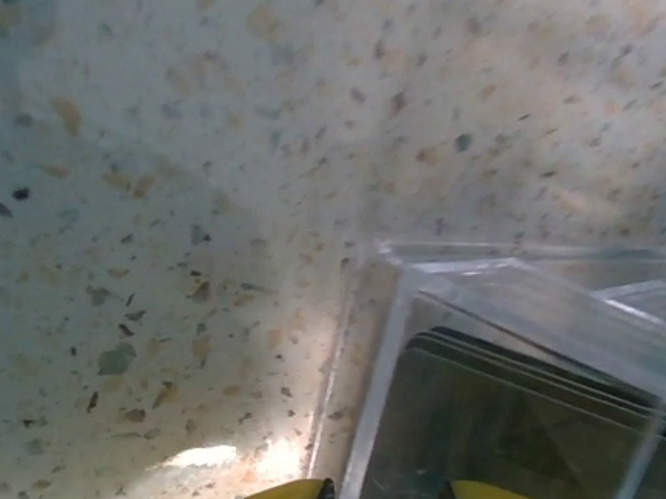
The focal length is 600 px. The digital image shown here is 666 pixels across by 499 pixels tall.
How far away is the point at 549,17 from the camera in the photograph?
0.099 metres

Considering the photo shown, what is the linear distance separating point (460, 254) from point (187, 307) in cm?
5.0

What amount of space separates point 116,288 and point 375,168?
41 millimetres

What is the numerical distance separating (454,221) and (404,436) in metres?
0.038

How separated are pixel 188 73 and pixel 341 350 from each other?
5.1 centimetres

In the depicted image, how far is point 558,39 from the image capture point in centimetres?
10.1

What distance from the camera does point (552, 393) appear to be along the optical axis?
0.276ft

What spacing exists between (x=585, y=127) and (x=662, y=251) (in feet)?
0.177

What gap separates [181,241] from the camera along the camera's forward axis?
0.081 metres

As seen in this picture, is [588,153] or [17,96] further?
[588,153]

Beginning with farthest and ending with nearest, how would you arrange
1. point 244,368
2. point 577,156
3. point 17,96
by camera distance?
1. point 577,156
2. point 244,368
3. point 17,96

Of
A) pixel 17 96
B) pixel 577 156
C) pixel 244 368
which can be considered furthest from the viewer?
pixel 577 156

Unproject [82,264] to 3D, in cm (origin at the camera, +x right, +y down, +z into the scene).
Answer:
(-3.1, 0.2, 7.6)

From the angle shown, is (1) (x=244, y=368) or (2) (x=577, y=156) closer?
(1) (x=244, y=368)

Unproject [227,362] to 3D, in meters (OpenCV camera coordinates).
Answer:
(-0.016, 0.017, 0.092)

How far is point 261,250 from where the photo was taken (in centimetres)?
8.8

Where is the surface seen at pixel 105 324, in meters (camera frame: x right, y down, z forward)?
(-0.030, 0.010, 0.080)

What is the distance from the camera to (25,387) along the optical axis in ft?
0.254

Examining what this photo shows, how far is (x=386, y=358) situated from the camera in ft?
0.337

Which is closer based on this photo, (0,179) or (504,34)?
(0,179)

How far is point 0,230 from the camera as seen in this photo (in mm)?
70

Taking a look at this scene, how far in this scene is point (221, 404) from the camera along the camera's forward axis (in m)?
0.094

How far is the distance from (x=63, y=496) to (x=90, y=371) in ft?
0.068
